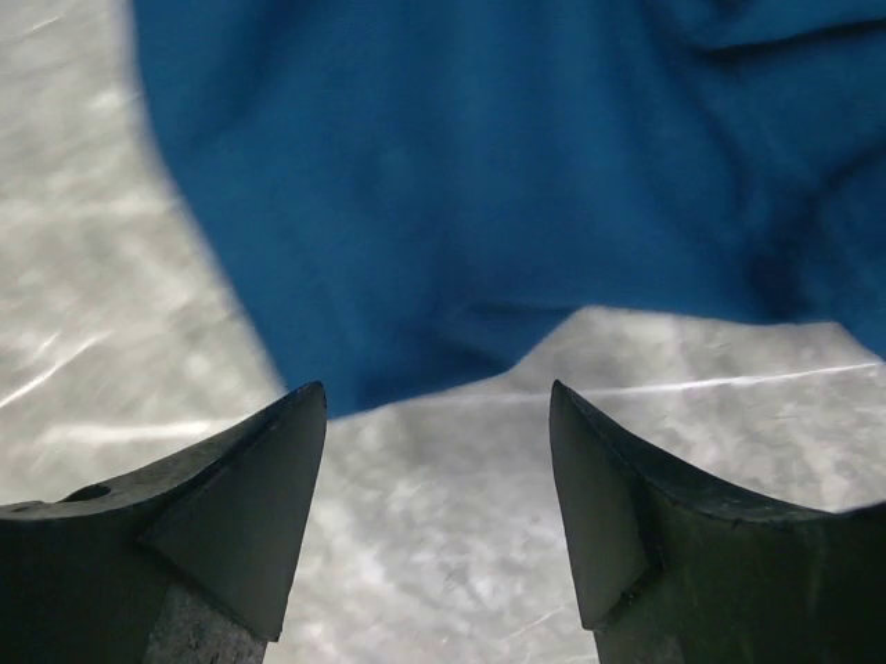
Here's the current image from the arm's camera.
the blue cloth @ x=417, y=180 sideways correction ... Left: 0.5 centimeters.
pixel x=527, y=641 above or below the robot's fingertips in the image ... Below.
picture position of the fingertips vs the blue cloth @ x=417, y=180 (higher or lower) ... Lower.
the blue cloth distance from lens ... 15.1 centimeters.
